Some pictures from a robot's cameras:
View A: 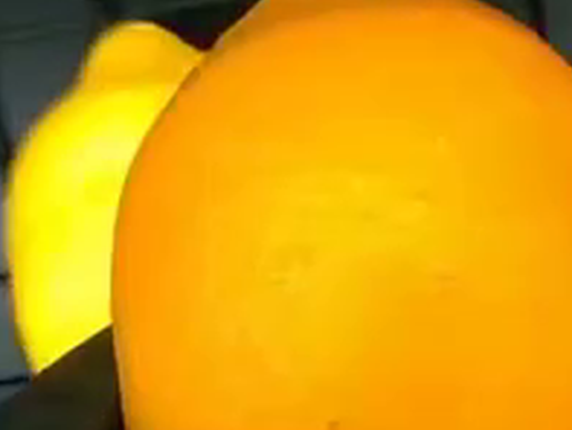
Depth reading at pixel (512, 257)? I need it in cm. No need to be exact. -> 7 cm
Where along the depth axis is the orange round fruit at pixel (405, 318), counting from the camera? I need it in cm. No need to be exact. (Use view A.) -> 7 cm
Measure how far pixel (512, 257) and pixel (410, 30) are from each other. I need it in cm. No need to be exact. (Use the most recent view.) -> 2 cm
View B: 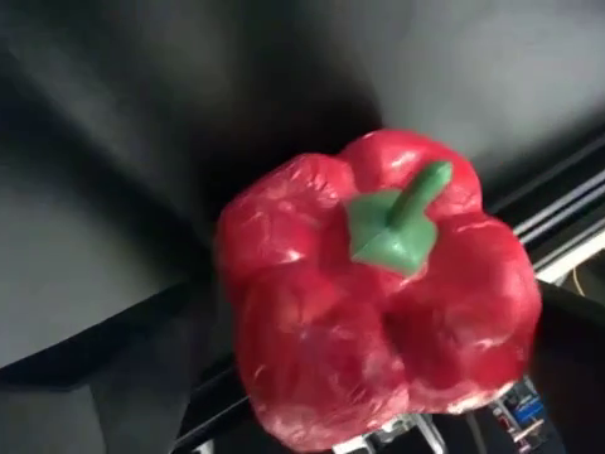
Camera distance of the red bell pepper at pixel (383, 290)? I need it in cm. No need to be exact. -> 8 cm
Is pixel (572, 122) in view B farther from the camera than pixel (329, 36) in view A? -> yes
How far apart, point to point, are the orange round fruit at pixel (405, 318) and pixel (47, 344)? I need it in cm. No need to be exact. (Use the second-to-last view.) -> 9 cm
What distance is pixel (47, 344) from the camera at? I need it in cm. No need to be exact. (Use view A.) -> 15 cm
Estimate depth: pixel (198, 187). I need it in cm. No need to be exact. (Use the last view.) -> 11 cm
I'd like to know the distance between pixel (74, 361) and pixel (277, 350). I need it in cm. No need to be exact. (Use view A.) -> 3 cm
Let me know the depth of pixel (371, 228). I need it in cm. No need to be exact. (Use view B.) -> 8 cm
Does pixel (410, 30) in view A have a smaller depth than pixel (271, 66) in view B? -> yes
